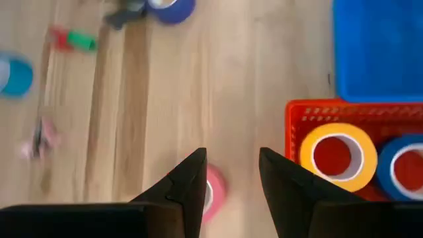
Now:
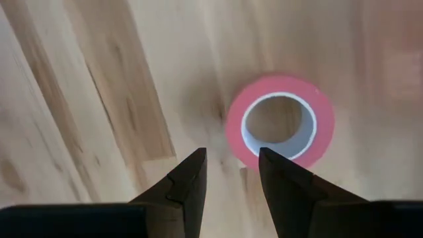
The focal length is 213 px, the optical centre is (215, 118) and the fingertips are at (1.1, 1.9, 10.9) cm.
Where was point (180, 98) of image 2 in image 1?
[153, 161]
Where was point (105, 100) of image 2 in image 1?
[117, 150]
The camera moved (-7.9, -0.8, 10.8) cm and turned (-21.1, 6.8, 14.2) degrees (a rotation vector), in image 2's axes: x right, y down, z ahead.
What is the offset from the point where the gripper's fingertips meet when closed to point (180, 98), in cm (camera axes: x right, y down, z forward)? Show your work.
In image 1: (153, 161)
Lens distortion: small
With the camera's turn undone = (153, 161) rotated by (21.1, -6.8, -14.2) degrees = (129, 100)
Disparity in x = 129 − 180 = -51 px
Pixels from centre = 129 − 215 = -86 px
Depth = (focal length × move right − pixels from centre × move ahead) ÷ disparity = (213 × (-7.9) − (-86) × 10.8) ÷ (-51) = (-1682.7 − (-928.8)) ÷ (-51) = -753.9 ÷ (-51) = 14.8 cm
Right of the camera = (x − centre x) × depth ÷ focal length = (180 − 215) × 14.8 ÷ 213 = -2.4 cm
Down from the camera = (y − centre y) × depth ÷ focal length = (98 − 118) × 14.8 ÷ 213 = -1.4 cm
From the fingertips = (right, down, depth) − fingertips = (-2.4, -1.4, 14.8) − (1.1, 1.9, 10.9) = (-3.5, -3.3, 3.9) cm
Between the fingers? no
